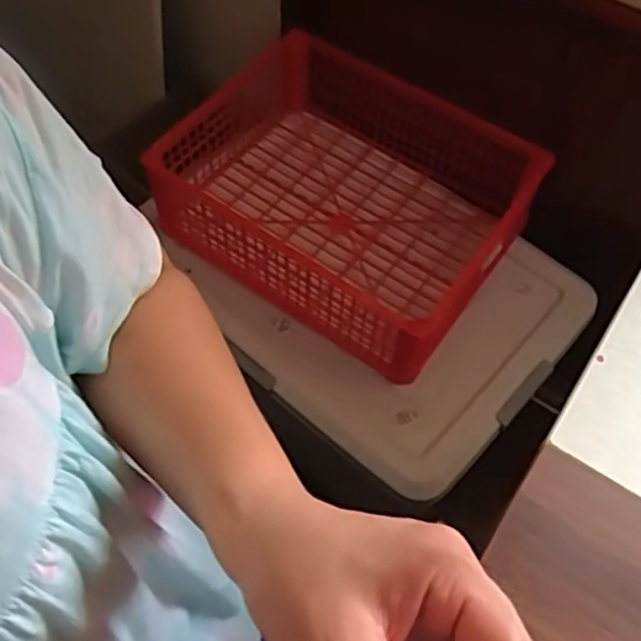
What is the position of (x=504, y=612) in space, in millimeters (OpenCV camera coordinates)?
(61, 97, 228)

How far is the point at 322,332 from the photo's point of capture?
3.154ft

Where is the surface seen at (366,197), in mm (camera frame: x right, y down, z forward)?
(71, -188, 1051)

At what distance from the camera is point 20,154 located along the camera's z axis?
10.40 inches

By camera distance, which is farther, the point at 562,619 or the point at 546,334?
the point at 546,334

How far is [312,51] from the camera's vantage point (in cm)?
102.0

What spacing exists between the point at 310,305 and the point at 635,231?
46.1cm

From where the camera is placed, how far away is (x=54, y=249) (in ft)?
0.92

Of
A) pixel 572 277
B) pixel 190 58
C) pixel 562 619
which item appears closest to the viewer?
pixel 562 619

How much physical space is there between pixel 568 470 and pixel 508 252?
0.68 meters

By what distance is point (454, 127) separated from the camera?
38.75 inches

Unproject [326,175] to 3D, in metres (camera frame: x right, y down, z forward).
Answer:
(0.009, -0.225, 1.068)

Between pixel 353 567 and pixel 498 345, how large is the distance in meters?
0.76

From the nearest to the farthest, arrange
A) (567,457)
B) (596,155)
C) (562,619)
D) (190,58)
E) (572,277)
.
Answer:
(562,619)
(567,457)
(596,155)
(572,277)
(190,58)

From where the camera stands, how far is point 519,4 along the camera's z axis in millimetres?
798

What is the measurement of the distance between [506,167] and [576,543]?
0.68 meters

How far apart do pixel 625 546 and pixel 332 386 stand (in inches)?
22.55

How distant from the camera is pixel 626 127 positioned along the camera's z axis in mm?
849

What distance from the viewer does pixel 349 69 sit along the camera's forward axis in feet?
3.31

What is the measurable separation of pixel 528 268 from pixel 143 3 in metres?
0.74

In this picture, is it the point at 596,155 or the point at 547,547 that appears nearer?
the point at 547,547

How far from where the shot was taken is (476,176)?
1.02m

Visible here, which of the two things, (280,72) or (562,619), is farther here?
(280,72)
